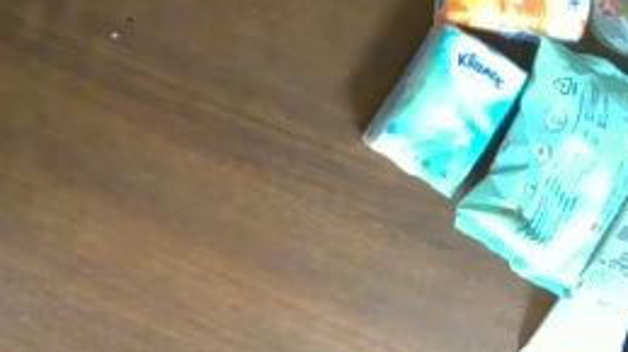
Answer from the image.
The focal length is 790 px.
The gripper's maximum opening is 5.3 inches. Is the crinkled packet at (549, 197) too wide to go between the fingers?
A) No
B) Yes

A)

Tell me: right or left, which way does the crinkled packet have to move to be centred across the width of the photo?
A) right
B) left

B)

